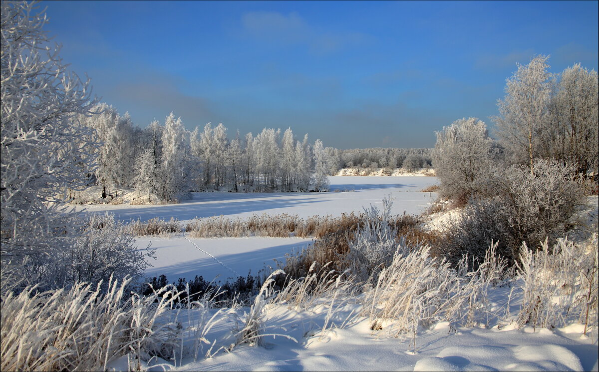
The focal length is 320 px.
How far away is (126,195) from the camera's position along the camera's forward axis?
28656 mm

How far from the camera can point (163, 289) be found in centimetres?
233

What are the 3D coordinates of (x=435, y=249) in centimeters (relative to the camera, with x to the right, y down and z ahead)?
(303, 142, 726)

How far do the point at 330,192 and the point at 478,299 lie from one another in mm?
31127

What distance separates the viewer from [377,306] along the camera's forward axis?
2971mm

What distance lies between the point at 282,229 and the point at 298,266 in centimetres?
535

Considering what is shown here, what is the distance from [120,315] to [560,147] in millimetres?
15799

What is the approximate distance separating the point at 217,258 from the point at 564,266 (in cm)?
742

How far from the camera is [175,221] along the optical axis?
562 inches

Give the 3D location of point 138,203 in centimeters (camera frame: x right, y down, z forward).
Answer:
(-1312, 142, 2648)

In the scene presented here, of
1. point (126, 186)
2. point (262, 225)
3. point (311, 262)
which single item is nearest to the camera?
point (311, 262)

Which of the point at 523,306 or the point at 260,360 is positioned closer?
the point at 260,360

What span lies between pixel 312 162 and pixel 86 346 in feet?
139

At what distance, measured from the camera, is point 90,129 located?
3.68 metres

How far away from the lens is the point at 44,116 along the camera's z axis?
3.17 m

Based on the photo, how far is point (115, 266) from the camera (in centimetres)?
518

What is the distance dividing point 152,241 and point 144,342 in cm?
928

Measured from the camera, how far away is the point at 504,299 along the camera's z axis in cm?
381

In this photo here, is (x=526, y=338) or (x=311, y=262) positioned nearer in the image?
(x=526, y=338)

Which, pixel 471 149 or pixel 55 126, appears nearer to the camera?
pixel 55 126

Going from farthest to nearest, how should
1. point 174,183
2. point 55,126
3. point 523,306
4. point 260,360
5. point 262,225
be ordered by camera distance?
point 174,183 → point 262,225 → point 55,126 → point 523,306 → point 260,360

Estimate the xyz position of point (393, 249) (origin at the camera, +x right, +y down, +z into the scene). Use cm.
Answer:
(167, 112, 576)

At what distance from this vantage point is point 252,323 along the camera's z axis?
2633 mm
